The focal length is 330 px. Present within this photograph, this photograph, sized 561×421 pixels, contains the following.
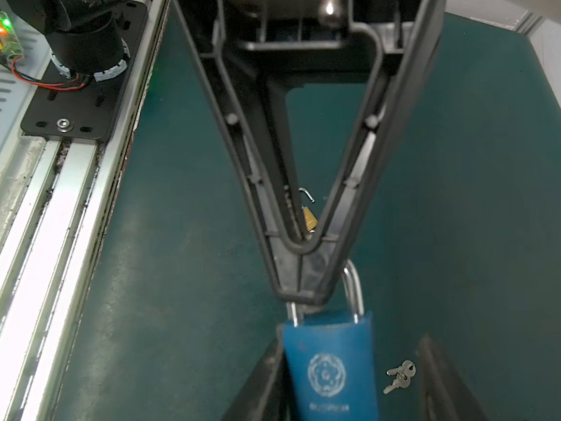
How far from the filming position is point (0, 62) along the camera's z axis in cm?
38.0

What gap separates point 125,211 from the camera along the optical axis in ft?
1.181

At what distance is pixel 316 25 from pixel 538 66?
30.85 inches

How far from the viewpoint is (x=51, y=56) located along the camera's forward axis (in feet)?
1.288

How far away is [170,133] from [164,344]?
20.3 cm

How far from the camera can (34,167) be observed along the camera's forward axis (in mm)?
363

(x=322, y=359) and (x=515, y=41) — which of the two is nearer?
(x=322, y=359)

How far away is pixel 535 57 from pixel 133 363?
2.751 ft

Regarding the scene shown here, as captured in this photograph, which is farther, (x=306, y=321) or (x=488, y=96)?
(x=488, y=96)

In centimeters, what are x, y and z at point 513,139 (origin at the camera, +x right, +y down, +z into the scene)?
(39.9, -11.2, 48.2)

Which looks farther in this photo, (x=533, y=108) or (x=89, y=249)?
(x=533, y=108)

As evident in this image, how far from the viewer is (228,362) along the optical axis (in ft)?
1.061

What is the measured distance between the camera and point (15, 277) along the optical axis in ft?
1.086

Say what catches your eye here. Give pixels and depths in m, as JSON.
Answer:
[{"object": "blue padlock", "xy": [331, 376], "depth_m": 0.085}]

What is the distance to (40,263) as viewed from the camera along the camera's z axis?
1.105ft

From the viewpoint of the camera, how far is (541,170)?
0.466 metres

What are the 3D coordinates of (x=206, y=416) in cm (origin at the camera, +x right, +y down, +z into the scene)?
(-5.4, 15.5, 30.8)

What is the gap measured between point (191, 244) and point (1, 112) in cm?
21.8
